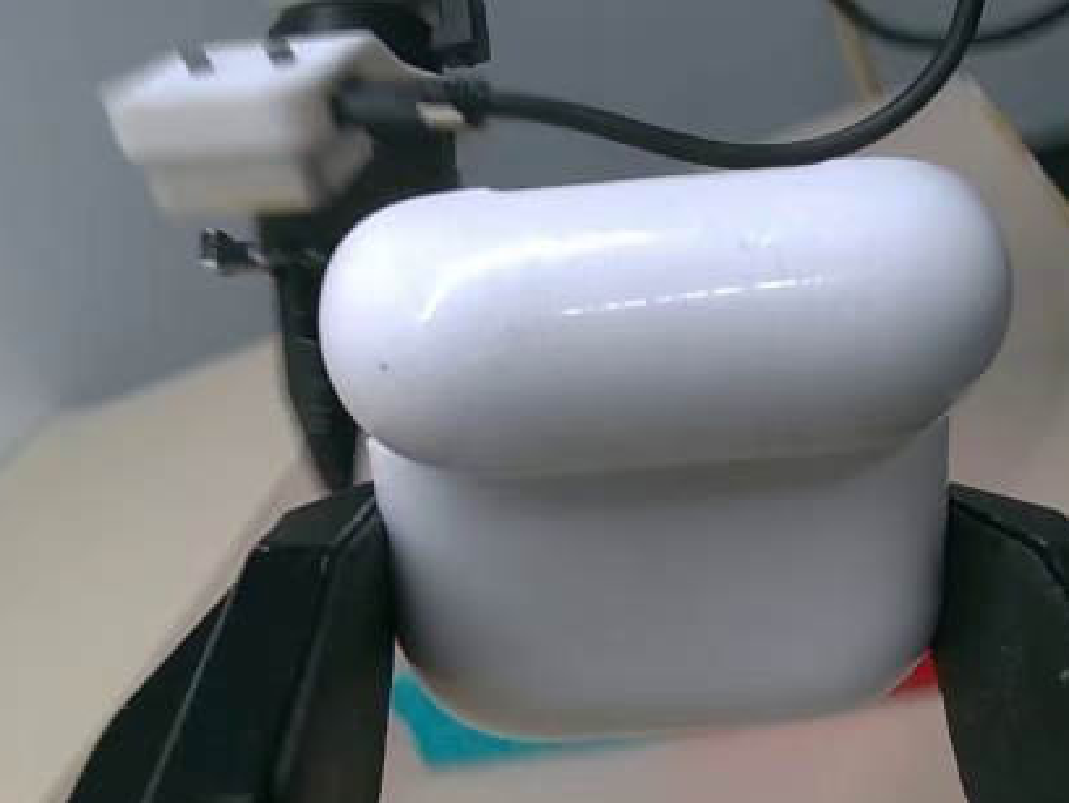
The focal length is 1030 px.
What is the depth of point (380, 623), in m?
0.090
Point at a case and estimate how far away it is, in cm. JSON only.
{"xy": [667, 445], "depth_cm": 7.5}
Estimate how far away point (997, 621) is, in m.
0.082
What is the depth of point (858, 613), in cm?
8.6
